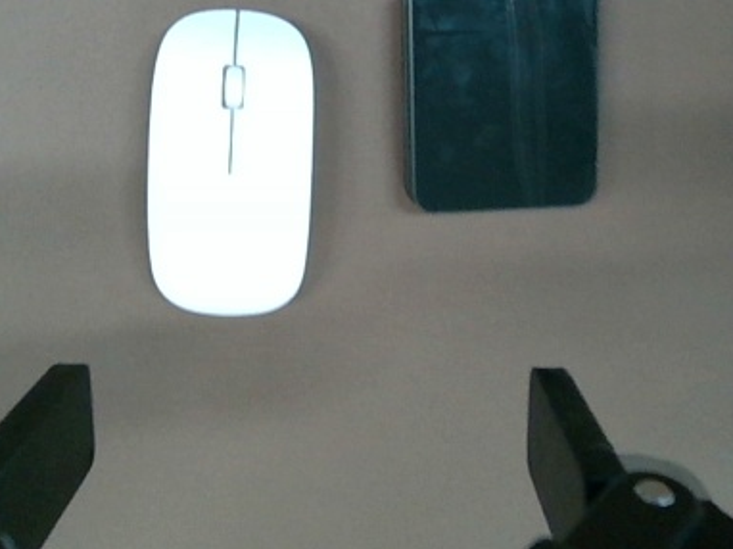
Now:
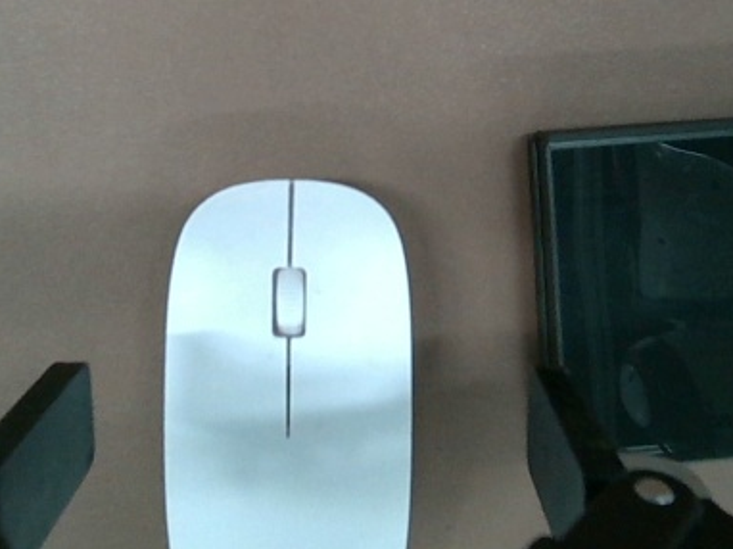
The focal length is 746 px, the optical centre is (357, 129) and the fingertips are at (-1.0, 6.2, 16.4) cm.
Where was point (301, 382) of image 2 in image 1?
[239, 140]
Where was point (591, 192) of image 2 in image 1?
[439, 28]
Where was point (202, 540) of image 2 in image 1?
[174, 247]
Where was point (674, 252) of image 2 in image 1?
[491, 72]
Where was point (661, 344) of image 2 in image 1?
[477, 134]
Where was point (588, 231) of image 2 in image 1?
[435, 55]
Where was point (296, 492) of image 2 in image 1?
[235, 213]
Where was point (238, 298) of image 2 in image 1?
[199, 85]
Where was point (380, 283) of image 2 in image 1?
[295, 79]
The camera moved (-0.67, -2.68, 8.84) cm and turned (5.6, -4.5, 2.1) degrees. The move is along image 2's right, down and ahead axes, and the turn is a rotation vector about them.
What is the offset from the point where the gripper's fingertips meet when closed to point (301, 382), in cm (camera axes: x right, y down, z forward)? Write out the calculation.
Match in image 1: (239, 140)
Lens distortion: small
Corrected for the turn = (239, 140) rotated by (-5.6, 4.5, -2.1) degrees = (300, 216)
Disparity in y = 216 - 382 = -166 px
Pixels from centre = 216 - 129 = 87 px
Depth = (focal length × move down - pixels from centre × move ahead) / disparity = (746 × (-2.68) - 87 × 8.84) / (-166) = (-1999.28 - 769.08) / (-166) = -2768.36 / (-166) = 16.7 cm
Right of the camera = (x - centre x) × depth / focal length = (301 - 357) × 16.7 / 746 = -1.3 cm
Down from the camera = (y - centre y) × depth / focal length = (382 - 129) × 16.7 / 746 = 5.7 cm
Offset = (right, down, depth) - fingertips = (-1.3, 5.7, 16.7) - (-1.0, 6.2, 16.4) = (-0.3, -0.5, 0.3) cm
Between the fingers? yes
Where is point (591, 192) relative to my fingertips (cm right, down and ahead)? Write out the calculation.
Match in image 1: (439, 28)
Lens distortion: small
Corrected for the turn = (439, 28) rotated by (-5.6, 4.5, -2.1) degrees = (496, 97)
Disparity in x = 496 - 591 = -95 px
Pixels from centre = 496 - 357 = 139 px
Depth = (focal length × move right - pixels from centre × move ahead) / disparity = (746 × (-0.67) - 139 × 8.84) / (-95) = (-499.82 - 1228.76) / (-95) = -1728.58 / (-95) = 18.2 cm
Right of the camera = (x - centre x) × depth / focal length = (591 - 357) × 18.2 / 746 = 5.7 cm
Down from the camera = (y - centre y) × depth / focal length = (192 - 129) × 18.2 / 746 = 1.5 cm
Offset = (right, down, depth) - fingertips = (5.7, 1.5, 18.2) - (-1.0, 6.2, 16.4) = (6.7, -4.7, 1.8) cm
Between the fingers? no
